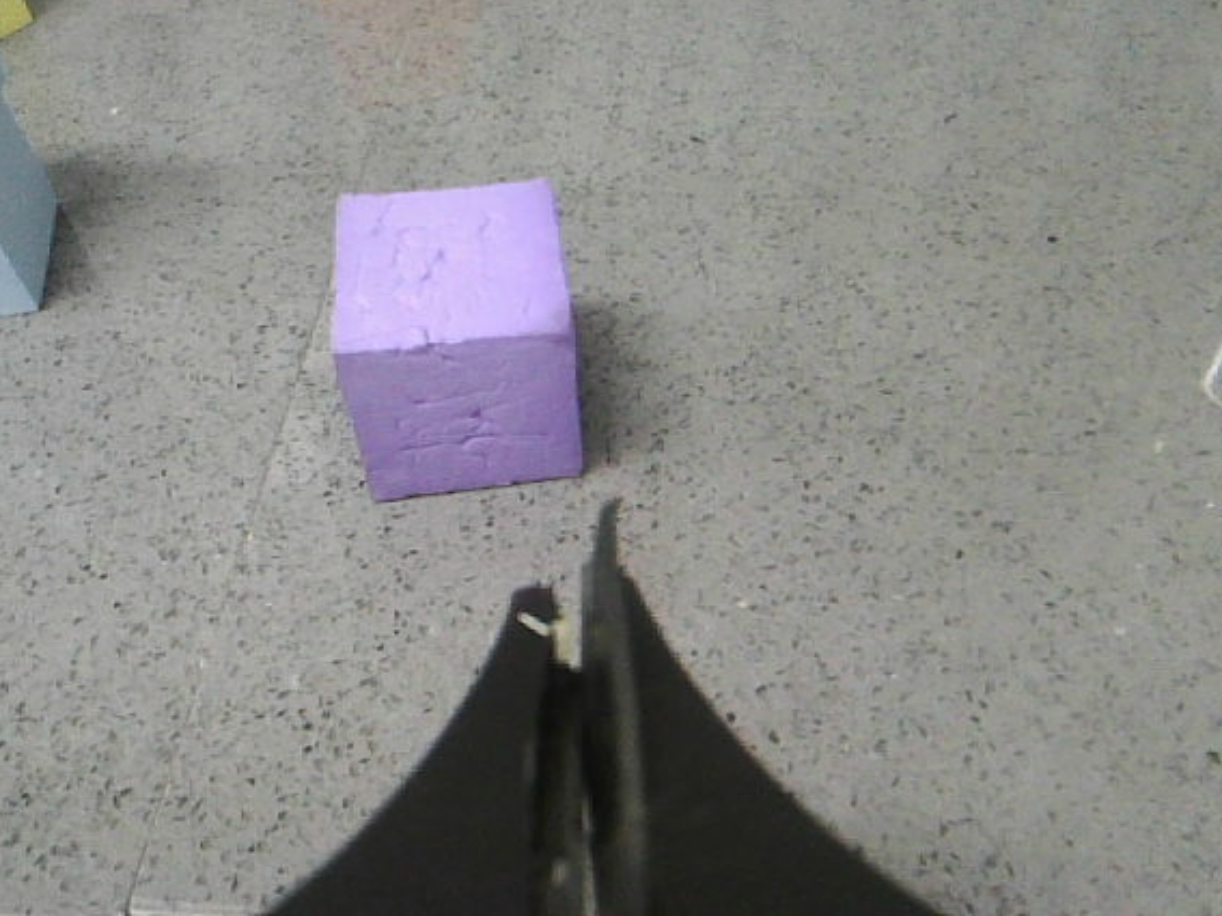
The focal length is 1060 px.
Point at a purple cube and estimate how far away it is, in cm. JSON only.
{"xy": [451, 332], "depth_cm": 25.3}
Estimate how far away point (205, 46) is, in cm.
46.2
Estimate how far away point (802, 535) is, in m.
0.28
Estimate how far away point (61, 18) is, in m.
0.48
